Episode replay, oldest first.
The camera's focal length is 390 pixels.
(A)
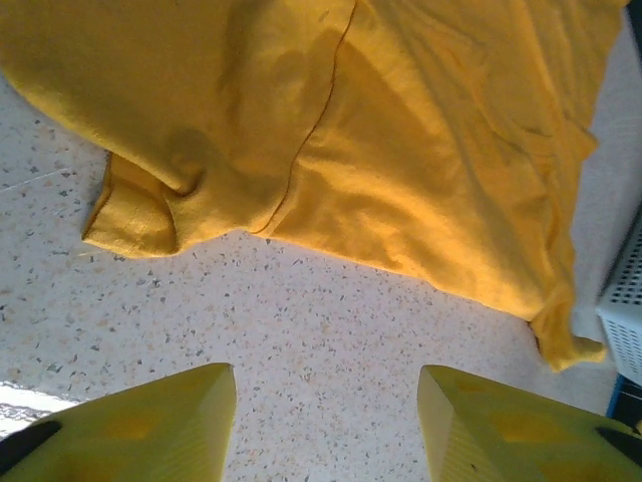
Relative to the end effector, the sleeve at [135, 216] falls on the left.
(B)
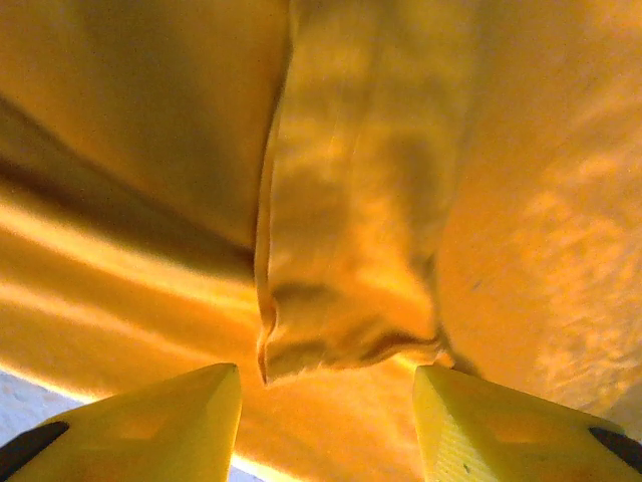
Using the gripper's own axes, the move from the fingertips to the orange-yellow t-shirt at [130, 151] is 0.05 meters to the left, 0.05 meters up and 0.02 meters forward.
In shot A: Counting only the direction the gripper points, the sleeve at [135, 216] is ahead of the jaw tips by 0.10 meters.
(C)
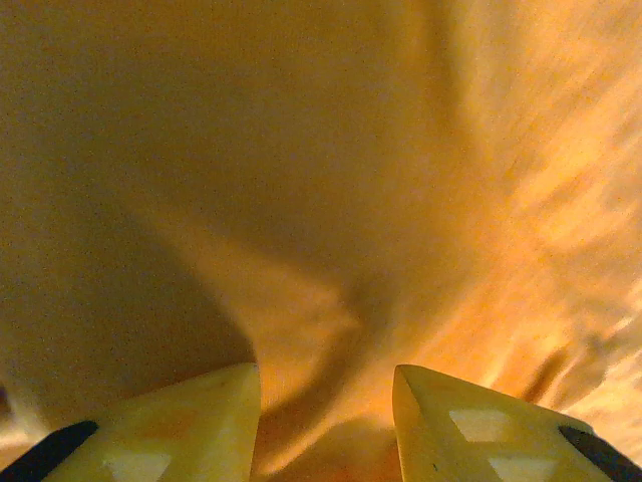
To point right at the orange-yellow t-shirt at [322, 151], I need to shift 0.00 meters to the left and 0.05 meters up.
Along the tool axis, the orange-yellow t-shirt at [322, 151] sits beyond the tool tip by 0.01 meters.
